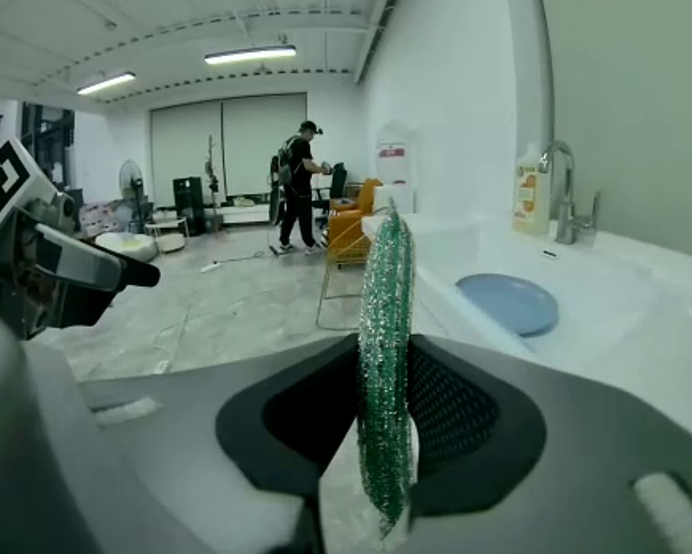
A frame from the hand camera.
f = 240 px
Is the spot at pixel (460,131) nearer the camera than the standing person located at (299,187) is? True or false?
True.
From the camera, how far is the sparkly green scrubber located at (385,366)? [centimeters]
Around 10.1 cm.
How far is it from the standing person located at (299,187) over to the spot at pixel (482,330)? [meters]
About 2.581 m.
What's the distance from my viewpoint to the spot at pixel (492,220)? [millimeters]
Around 726 mm.
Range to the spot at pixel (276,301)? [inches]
Estimated at 75.0 in.
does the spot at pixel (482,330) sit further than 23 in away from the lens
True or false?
False.
